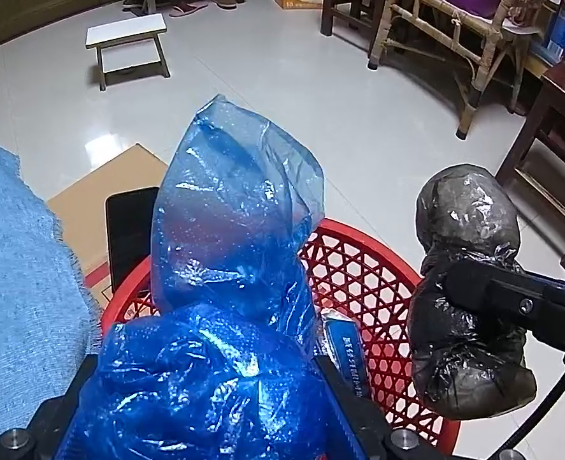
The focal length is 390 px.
Which is the more distant of the surface at (348, 76) and the surface at (350, 296)? Answer: surface at (348, 76)
Could you check if the surface at (367, 58) is closer to the camera than 300 centimeters? Answer: Yes
What's the depth of the surface at (166, 383) in this frame, in cm? Leave out the unit. Answer: 7.9
Depth order question: does the surface at (432, 9) come after the surface at (523, 218) going away from the camera? Answer: Yes
How far is it from the surface at (350, 296) over to the surface at (367, 58), in cm? Leave out the unit. Answer: 159.7
Find the depth of the surface at (32, 168). In cm, please. Leave out the unit. Answer: 107.5
